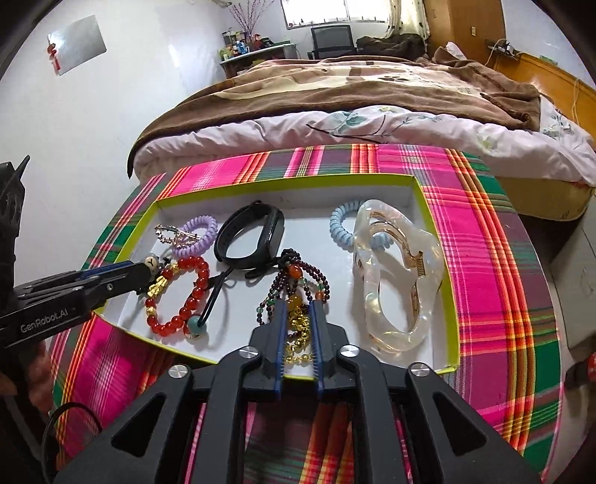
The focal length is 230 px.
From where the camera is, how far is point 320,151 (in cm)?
27.7

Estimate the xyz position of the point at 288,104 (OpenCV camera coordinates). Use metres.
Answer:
(-0.021, -0.413, 0.558)

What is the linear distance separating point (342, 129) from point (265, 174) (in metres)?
0.309

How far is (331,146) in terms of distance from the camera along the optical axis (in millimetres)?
280

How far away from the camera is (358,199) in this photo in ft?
0.624

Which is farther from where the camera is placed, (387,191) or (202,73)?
(202,73)

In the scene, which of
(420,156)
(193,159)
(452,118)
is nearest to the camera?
(420,156)

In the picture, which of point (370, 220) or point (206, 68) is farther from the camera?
point (206, 68)

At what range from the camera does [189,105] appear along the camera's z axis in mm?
679

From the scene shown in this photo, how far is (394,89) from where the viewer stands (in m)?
0.602

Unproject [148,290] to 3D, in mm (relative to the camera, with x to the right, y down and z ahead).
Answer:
(-138, 37, 179)

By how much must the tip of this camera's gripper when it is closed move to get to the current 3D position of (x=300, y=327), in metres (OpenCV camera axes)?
(0.001, 0.011, 0.007)

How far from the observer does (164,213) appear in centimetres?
24.2

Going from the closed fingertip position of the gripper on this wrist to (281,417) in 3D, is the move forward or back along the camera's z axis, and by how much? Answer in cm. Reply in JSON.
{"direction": "back", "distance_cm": 1.9}

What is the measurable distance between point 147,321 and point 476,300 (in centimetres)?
25.9

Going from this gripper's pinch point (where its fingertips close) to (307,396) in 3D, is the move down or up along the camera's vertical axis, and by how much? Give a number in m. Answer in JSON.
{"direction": "down", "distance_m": 0.051}

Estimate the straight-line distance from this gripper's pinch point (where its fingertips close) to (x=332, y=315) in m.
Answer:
0.027

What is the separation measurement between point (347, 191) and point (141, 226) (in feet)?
0.729

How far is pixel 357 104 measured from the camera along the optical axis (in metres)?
0.505

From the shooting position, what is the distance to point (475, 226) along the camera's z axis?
0.161 meters

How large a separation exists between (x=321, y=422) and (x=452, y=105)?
2.722ft

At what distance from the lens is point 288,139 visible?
20.26 inches

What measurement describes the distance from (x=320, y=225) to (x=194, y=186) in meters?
0.204

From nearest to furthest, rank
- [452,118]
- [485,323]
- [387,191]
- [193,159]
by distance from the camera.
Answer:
[485,323], [387,191], [452,118], [193,159]

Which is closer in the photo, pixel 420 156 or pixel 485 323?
pixel 485 323

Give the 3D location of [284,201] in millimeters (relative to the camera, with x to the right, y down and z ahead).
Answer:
(-11, -44, 205)

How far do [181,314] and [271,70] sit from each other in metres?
1.216
